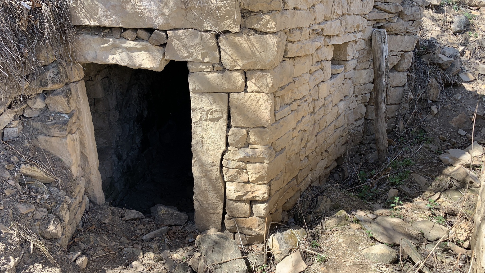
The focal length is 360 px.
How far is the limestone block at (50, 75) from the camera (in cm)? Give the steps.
Edge pixels: (57, 61), (33, 87)
Actual size ≈ 31.3 cm
Apparent size = √((57 − 33)² + (87 − 61)²) = 35 px
Distance = focal length × actual size / apparent size = 360 × 31.3 / 35 = 321.9 cm
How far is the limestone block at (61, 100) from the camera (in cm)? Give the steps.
Edge pixels: (45, 103), (71, 91)
Actual size ≈ 25.8 cm
Apparent size = √((71 − 45)² + (103 − 91)²) = 29 px
Distance = focal length × actual size / apparent size = 360 × 25.8 / 29 = 320.3 cm
